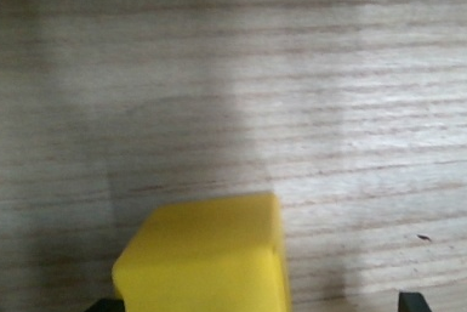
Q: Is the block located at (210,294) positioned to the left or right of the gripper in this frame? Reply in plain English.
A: Left for the block located at (210,294).
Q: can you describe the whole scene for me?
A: a bright yellow, block-shaped object sits near the bottom of the view, a bit left of the middle and cut off by the edge. behind it is a pale surface with streaky grain and a small dark speck over on the right. dark tips, probably the gripper's, poke in along the bottom edge.
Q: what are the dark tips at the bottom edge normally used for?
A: gripping and holding things
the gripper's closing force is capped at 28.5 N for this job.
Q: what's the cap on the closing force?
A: the closing force is capped at 28.5 N.
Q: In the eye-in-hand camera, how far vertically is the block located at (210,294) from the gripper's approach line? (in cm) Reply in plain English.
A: Target offset 1.4 centimetres up.
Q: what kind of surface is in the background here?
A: a light wood-grain surface
